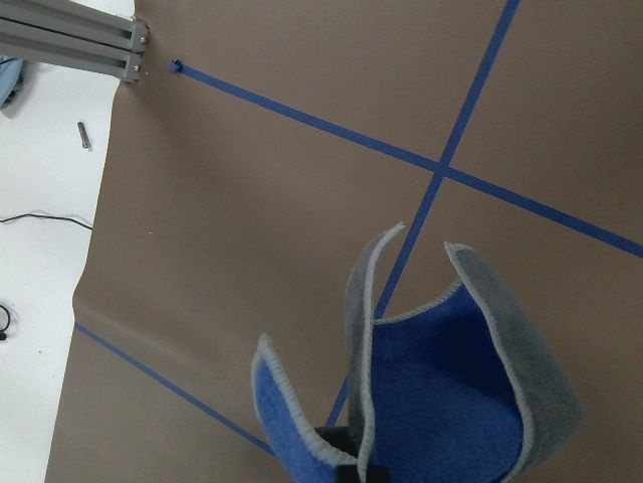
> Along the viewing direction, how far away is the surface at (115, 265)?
63.2 cm
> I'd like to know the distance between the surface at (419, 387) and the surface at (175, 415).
51.0 cm
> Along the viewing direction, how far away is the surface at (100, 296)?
65.3 cm
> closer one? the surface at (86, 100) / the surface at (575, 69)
the surface at (575, 69)
